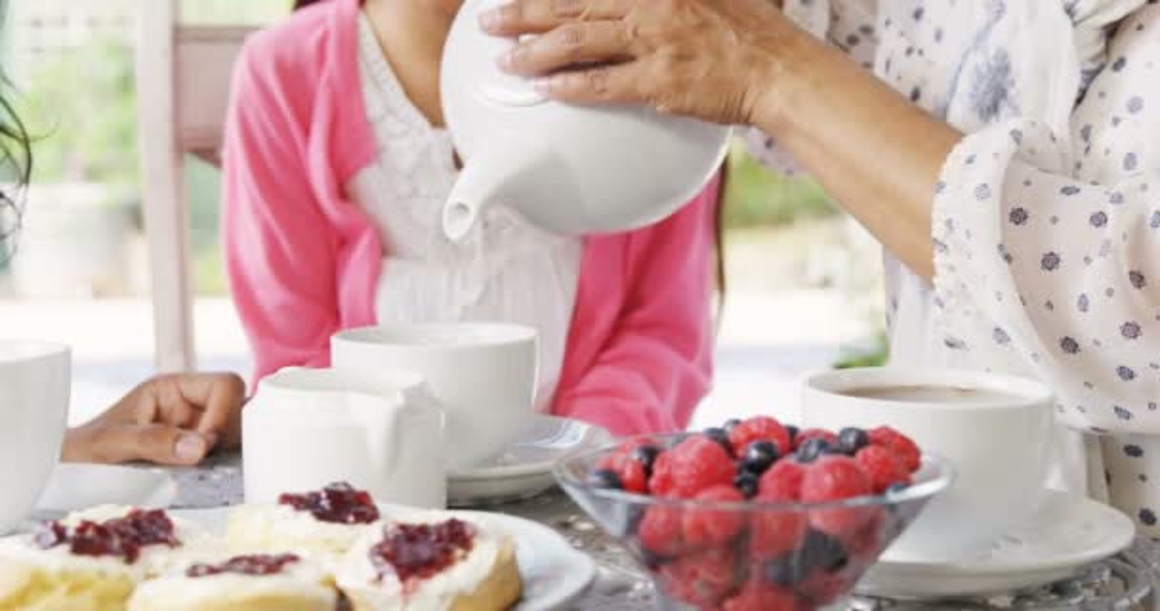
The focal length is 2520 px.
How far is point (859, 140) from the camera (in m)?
1.17
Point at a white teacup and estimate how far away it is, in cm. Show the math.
Position in the image: (956, 434)
Edge pixels: (823, 373), (1038, 503)
Apparent span = √((1038 − 823)² + (503 − 373)²) = 251 px
Physical span ≈ 9.5 cm
Depth = focal length × physical span ÷ apparent span = 2520 × 9.5 ÷ 251 = 95.4 cm
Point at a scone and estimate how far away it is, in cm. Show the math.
Position in the image: (304, 524)
Edge pixels: (226, 535), (378, 514)
Apparent span = √((378 − 226)² + (535 − 514)²) = 153 px
Physical span ≈ 5.6 cm
Depth = focal length × physical span ÷ apparent span = 2520 × 5.6 ÷ 153 = 92.2 cm
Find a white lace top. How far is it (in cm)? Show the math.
Position in the image: (435, 262)
Edge pixels: (359, 25), (558, 380)
Apparent span = √((558 − 359)² + (380 − 25)²) = 407 px
Physical span ≈ 26.8 cm
Depth = focal length × physical span ÷ apparent span = 2520 × 26.8 ÷ 407 = 165.9 cm
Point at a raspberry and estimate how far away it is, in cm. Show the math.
Position in the image: (836, 489)
Edge pixels: (828, 457), (844, 541)
Apparent span = √((844 − 828)² + (541 − 457)²) = 86 px
Physical span ≈ 2.9 cm
Depth = focal length × physical span ÷ apparent span = 2520 × 2.9 ÷ 86 = 85.0 cm
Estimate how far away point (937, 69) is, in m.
1.40
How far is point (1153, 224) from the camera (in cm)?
108.6
